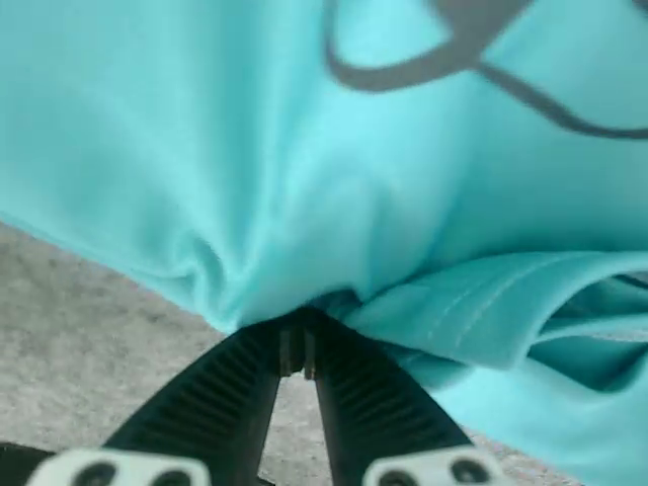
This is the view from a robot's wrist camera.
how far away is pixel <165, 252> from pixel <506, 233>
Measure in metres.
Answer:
0.084 metres
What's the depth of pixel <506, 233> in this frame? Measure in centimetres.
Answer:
11.4 centimetres
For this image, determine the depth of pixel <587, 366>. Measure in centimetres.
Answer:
13.5 centimetres
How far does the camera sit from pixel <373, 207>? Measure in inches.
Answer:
4.2 inches
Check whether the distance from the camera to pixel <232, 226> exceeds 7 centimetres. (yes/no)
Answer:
Yes
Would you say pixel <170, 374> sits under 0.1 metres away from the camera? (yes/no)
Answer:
No
